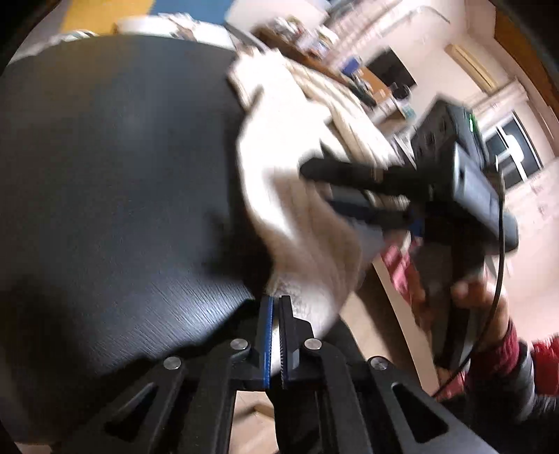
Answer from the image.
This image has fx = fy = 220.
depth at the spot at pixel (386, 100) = 143 cm
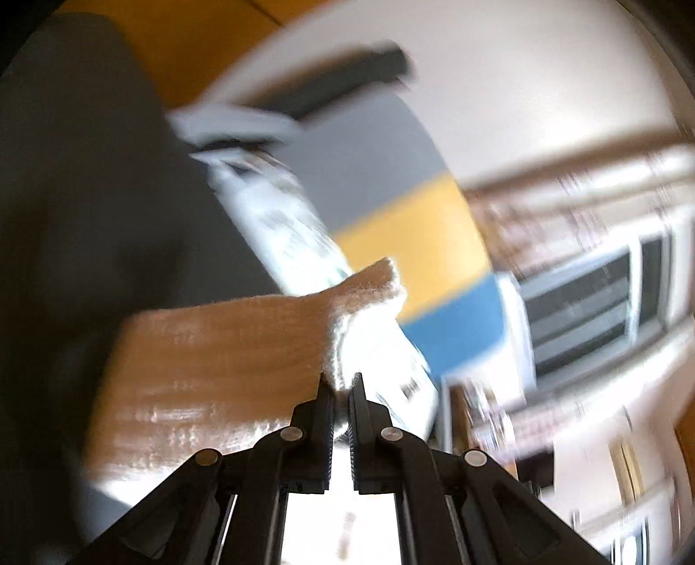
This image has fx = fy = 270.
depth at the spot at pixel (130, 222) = 18 cm
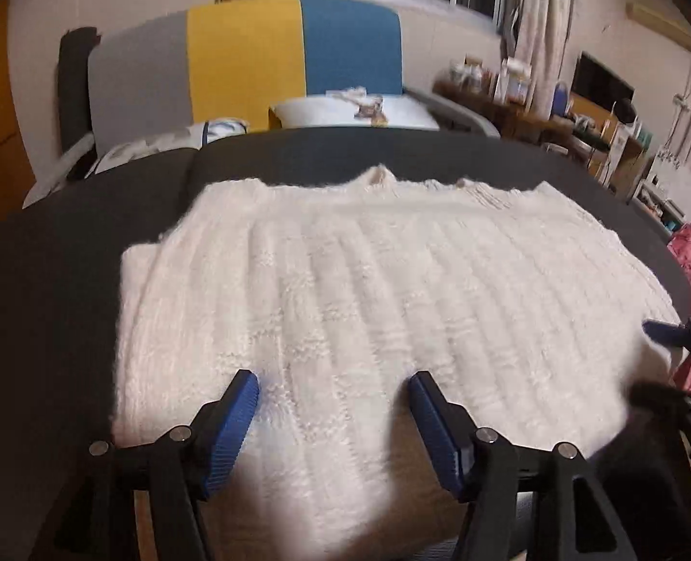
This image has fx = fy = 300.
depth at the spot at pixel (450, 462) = 7 cm
